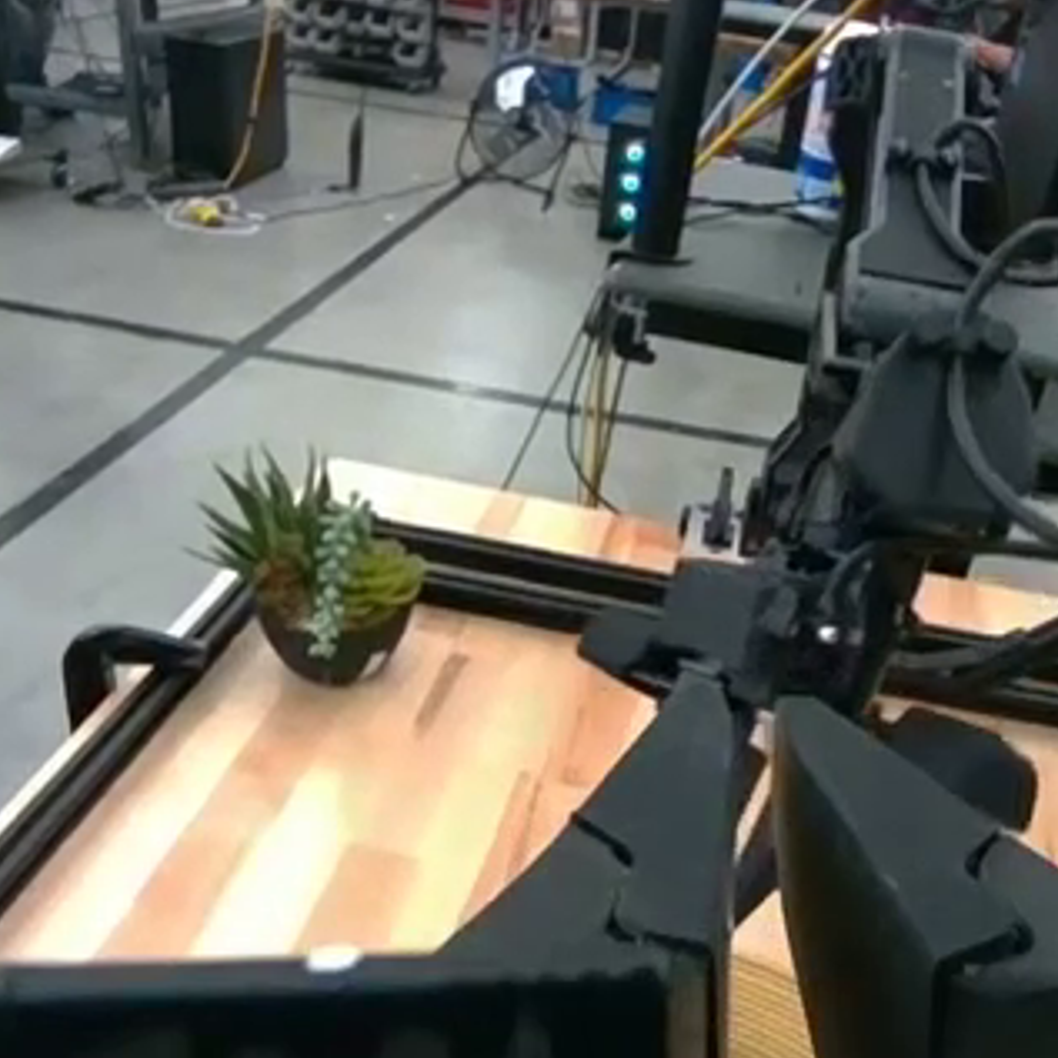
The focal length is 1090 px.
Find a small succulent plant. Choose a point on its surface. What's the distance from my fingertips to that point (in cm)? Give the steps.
Where the fingertips would meet: pixel (767, 739), depth ≈ 11.0 cm
Small succulent plant: pixel (335, 575), depth ≈ 66.1 cm
Ahead = object depth − fingertip depth = 66.1 − 11.0 = 55.1 cm
Right of the fingertips ≈ -21.3 cm
Down from the fingertips ≈ -0.4 cm
Distance = √(ahead² + right² + down²) = √(55.1² + (-21.3)² + (-0.4)²) = 59.1 cm
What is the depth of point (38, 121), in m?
4.140
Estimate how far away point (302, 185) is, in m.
4.514
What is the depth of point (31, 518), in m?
2.284
